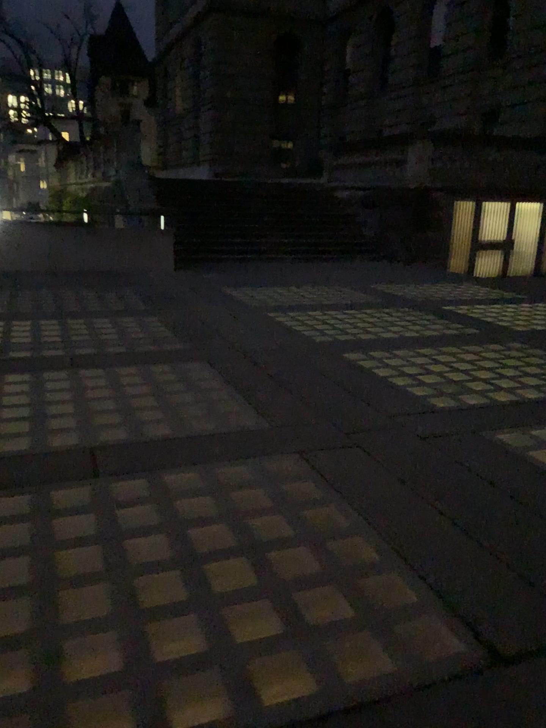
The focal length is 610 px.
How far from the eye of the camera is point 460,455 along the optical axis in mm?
3590

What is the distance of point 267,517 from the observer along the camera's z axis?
9.14 feet

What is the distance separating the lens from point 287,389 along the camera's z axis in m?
4.64

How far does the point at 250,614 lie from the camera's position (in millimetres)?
2139

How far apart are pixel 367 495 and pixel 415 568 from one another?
0.63 meters

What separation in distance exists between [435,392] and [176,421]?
2.09 m

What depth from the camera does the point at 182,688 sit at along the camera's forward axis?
71.5 inches

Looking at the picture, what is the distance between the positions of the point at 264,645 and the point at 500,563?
1101mm

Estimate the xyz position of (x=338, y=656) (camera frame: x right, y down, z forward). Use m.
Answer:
(0.21, 0.97, 1.96)

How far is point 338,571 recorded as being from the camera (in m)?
2.41

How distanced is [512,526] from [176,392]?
2.51 m

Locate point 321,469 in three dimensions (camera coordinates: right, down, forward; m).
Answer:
(0.27, 0.62, 3.33)

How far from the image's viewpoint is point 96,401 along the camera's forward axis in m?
4.20

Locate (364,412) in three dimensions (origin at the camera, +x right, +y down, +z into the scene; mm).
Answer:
(649, 397, 4266)

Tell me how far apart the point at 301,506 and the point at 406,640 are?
95cm

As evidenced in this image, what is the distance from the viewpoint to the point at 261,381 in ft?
15.8

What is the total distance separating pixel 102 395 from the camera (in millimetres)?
4312
